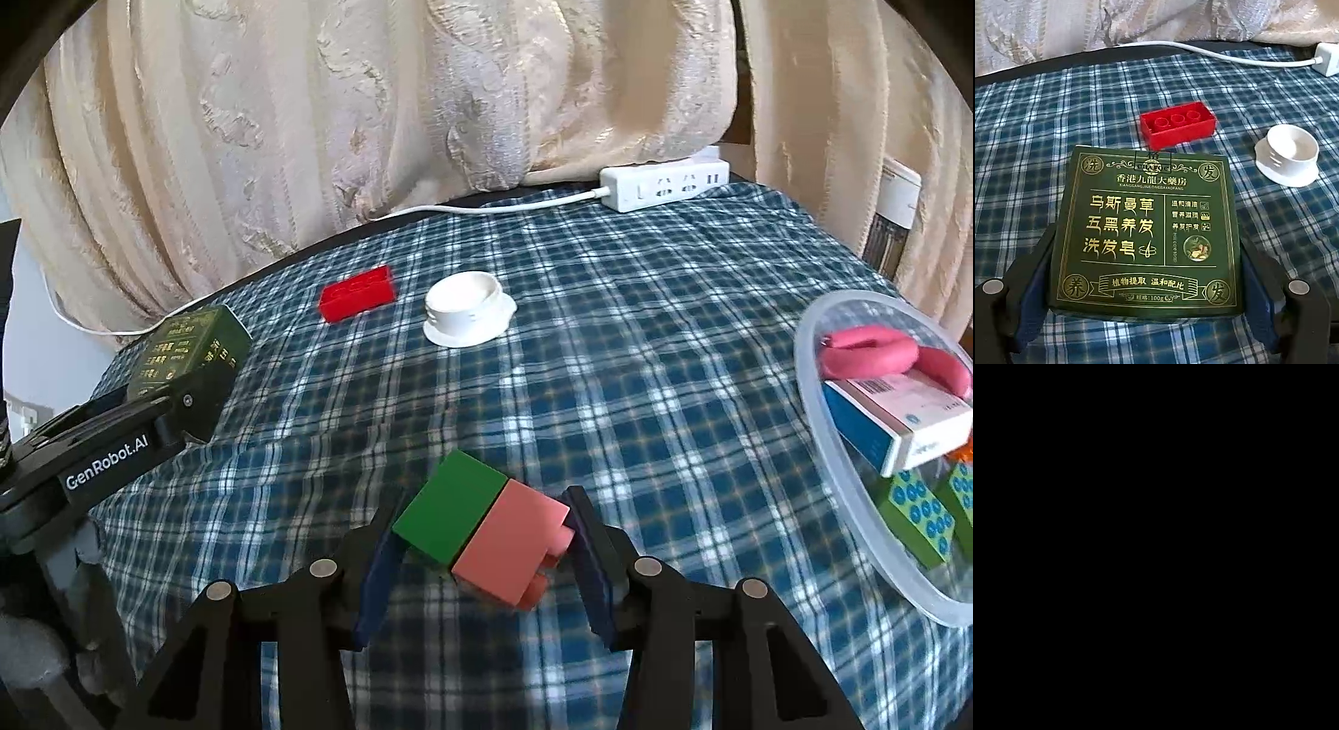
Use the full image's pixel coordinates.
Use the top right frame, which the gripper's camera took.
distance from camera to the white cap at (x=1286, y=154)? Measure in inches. 9.0 in
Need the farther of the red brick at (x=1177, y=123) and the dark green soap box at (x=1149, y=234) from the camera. the red brick
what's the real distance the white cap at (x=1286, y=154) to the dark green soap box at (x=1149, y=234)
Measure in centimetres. 17.9 cm
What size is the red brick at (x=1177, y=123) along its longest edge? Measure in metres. 0.070 m
